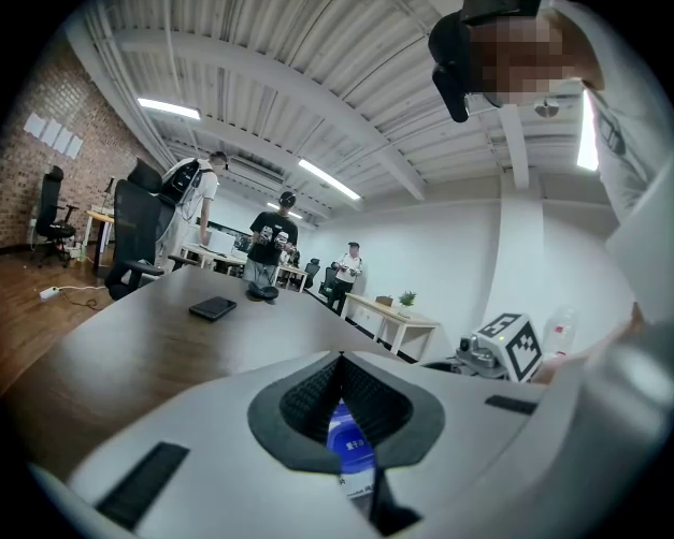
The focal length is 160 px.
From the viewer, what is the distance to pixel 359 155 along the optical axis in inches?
93.16

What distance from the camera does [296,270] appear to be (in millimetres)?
3566

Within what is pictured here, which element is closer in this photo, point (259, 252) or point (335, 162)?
point (259, 252)

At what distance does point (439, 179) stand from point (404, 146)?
0.866 meters

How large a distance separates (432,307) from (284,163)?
11.994ft

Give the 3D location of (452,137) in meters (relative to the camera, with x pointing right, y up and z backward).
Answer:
(1.431, 1.650, -1.433)

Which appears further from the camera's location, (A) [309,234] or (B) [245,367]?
(A) [309,234]

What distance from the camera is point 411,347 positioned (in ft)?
6.977

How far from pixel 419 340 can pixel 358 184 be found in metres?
3.200

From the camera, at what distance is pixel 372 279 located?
10.360 feet

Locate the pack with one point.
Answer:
[346, 447]

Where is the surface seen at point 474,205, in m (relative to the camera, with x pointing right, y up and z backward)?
(1.986, 0.929, -1.839)

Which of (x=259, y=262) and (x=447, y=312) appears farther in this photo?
(x=447, y=312)

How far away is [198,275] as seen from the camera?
0.616m

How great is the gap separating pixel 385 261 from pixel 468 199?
1.747 meters

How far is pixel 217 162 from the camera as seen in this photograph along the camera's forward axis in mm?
1394

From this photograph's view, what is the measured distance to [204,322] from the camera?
31.4 cm

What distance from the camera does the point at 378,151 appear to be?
1.811 metres
